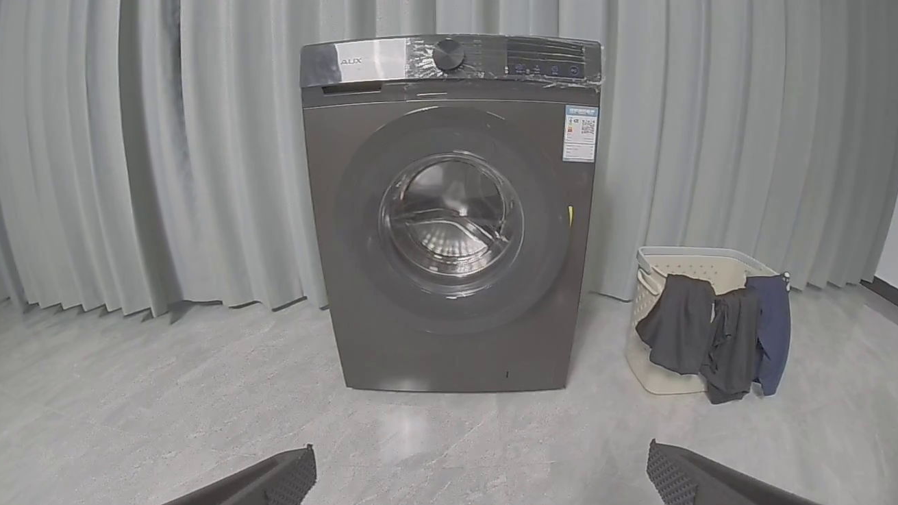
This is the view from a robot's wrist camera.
[request] Am I right that the dark grey washing machine is wider than 83 cm? (yes/no)
[reply] no
[request] How distant is the dark garment at (773, 293) from the cream laundry basket at (723, 268)? A rough figure will do. Answer in a sentence.
[reply] It's about 27 cm.
[request] Pick the nearer of the cream laundry basket and the dark garment at (773, 293). Answer in a sentence.
[reply] The dark garment is closer.
